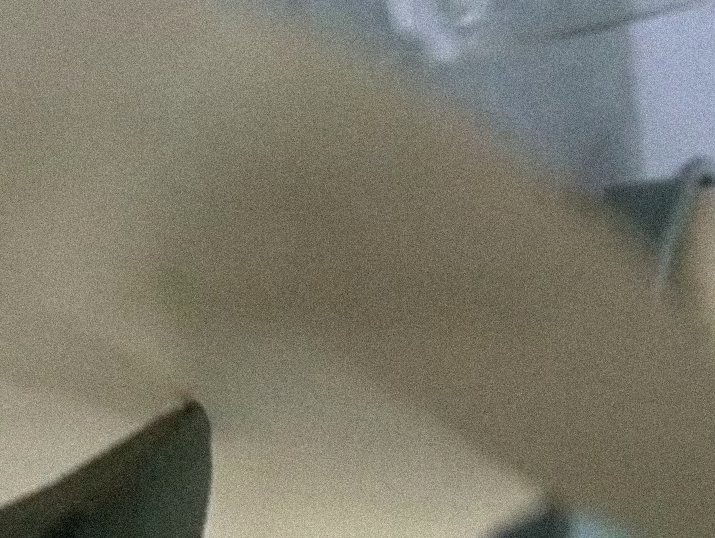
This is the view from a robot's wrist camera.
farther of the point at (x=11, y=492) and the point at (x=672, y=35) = The point at (x=672, y=35).
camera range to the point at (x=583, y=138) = 20 inches.
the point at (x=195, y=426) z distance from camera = 6 inches.
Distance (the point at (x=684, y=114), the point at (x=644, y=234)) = 8 inches.
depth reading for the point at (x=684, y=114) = 25 inches.
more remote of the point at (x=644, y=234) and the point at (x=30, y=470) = The point at (x=644, y=234).
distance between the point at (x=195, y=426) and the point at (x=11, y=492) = 3 inches.
